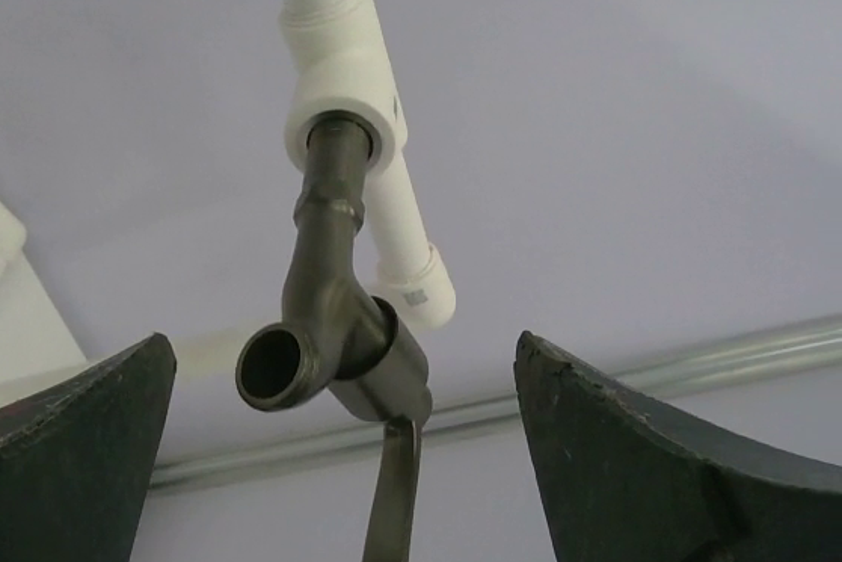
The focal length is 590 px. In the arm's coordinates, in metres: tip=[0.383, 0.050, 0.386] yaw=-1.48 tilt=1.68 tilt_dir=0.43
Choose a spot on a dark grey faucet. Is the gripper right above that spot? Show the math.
Dark grey faucet: pixel (331, 318)
Spot straight below the gripper: (342, 356)
Offset right in the picture ≈ -0.009 m
Offset up in the picture ≈ 0.006 m
Picture right, in the arm's axes = (cos(yaw), sin(yaw)) = (cos(-1.48), sin(-1.48)) = (0.091, -0.996)
Picture up, in the arm's axes = (-sin(yaw), cos(yaw)) = (0.996, 0.091)
Move = offset right × picture right + offset up × picture up = -0.009 × (0.091, -0.996) + 0.006 × (0.996, 0.091) = (0.005, 0.010) m
New position = tip + move = (0.383, 0.050) + (0.005, 0.010) = (0.388, 0.060) m
Length of the move = √(0.005² + 0.010²) = 0.011 m
Lined up (within 0.02 m)? 0.011 < 0.02, so yes
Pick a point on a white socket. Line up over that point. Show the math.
White socket: pixel (346, 120)
Spot straight below the gripper: (342, 356)
Offset right in the picture ≈ -0.037 m
Offset up in the picture ≈ 0.075 m
Picture right, in the arm's axes = (cos(yaw), sin(yaw)) = (cos(-1.48), sin(-1.48)) = (0.091, -0.996)
Picture up, in the arm's axes = (-sin(yaw), cos(yaw)) = (0.996, 0.091)
Move = offset right × picture right + offset up × picture up = -0.037 × (0.091, -0.996) + 0.075 × (0.996, 0.091) = (0.071, 0.044) m
New position = tip + move = (0.383, 0.050) + (0.071, 0.044) = (0.454, 0.094) m
Length of the move = √(0.071² + 0.044²) = 0.084 m
Lined up before the move (within 0.02 m)? 0.084 ≥ 0.02, so no
